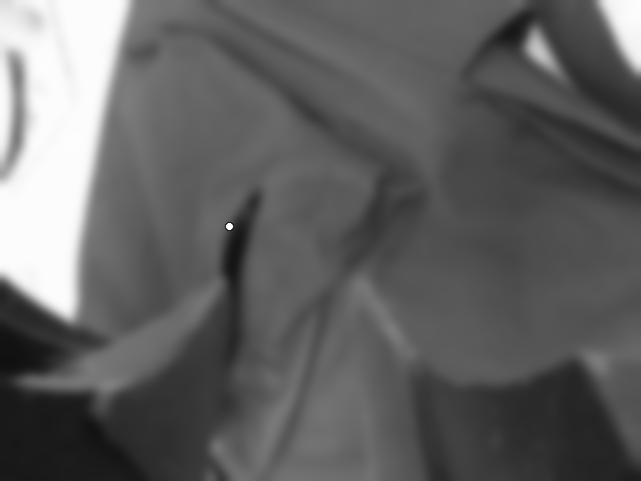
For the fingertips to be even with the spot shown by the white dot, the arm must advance 6 centimeters.
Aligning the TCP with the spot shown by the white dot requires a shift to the left.
